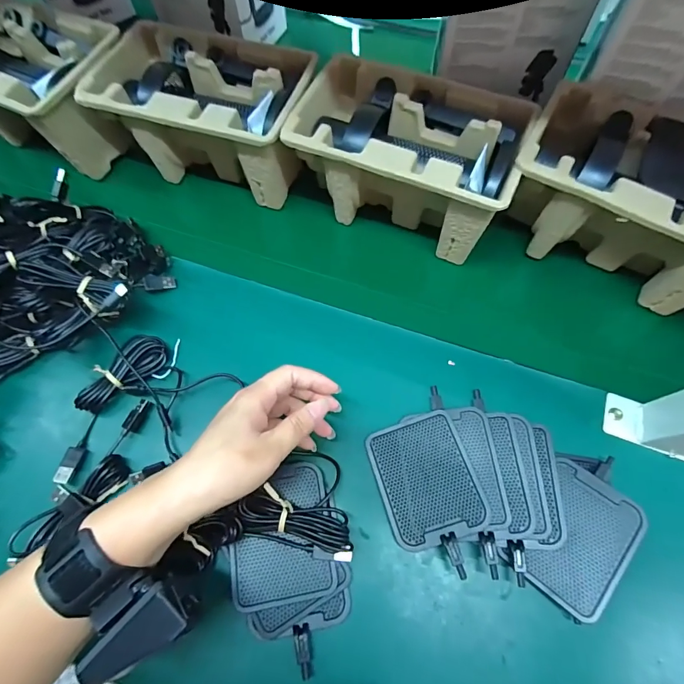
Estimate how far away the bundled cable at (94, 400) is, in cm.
35.6
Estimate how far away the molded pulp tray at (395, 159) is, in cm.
41.9
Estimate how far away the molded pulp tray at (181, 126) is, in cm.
44.7
